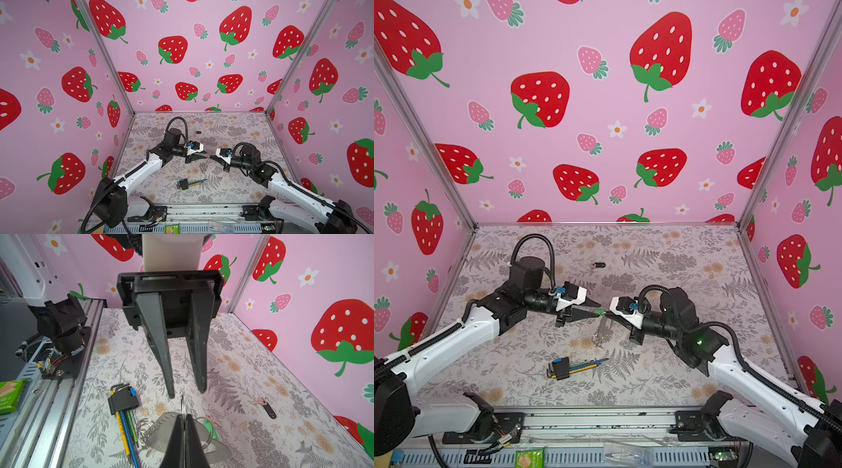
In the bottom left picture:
Input: Along the gripper's own up/down axis, how far is the green-tagged key at pixel <209, 429> from the gripper's pointing line? Reply in plain English.
Output: Target offset 217 millimetres down.
Input: What distance is the black-tagged key at pixel <269, 412> from the robot's fingertips? Reply in plain English.
Output: Distance is 398 millimetres.
Input: How far in front of the tool tip does the green-tagged key at pixel <209, 429> sit along the tool axis, ignoring sideways offset? Reply in plain English.
Output: Around 135 millimetres forward.
Input: need to line the fingers up with the green-tagged key at pixel <209, 429>, which way, left or right? Reply in plain English.
Output: That's right.
